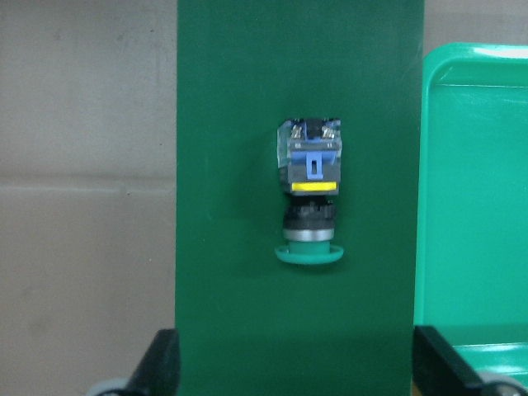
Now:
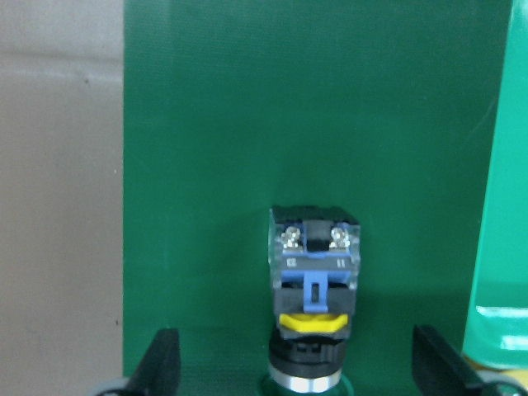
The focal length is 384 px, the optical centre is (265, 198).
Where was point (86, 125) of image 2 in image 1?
[128, 226]
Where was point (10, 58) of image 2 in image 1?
[70, 179]
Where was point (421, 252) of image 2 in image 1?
[379, 315]
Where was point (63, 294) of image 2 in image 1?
[108, 359]
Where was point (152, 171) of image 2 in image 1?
[195, 272]
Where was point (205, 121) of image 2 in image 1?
[230, 237]
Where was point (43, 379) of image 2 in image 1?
out of view
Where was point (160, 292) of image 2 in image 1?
[202, 356]
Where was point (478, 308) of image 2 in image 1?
hidden
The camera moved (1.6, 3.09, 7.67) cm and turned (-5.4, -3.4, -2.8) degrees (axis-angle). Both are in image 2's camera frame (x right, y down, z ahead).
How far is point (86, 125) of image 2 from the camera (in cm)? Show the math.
In image 1: (128, 226)
Lens distortion: small
Without the rotation = (128, 226) rotated by (5.4, 3.4, 2.8) degrees = (153, 184)
Disparity in x = 153 − 86 = 67 px
Pixels from centre = 153 − 265 = -112 px
Depth = (focal length × move right − pixels from centre × move ahead) / disparity = (384 × 1.6 − (-112) × 7.67) / 67 = (614.4 − (-859.04)) / 67 = 1473.44 / 67 = 22.0 cm
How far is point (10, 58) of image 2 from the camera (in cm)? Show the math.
In image 1: (70, 179)
Lens distortion: small
Without the rotation = (70, 179) rotated by (5.4, 3.4, 2.8) degrees = (98, 135)
Disparity in x = 98 − 10 = 88 px
Pixels from centre = 98 − 265 = -167 px
Depth = (focal length × move right − pixels from centre × move ahead) / disparity = (384 × 1.6 − (-167) × 7.67) / 88 = (614.4 − (-1280.89)) / 88 = 1895.29 / 88 = 21.5 cm
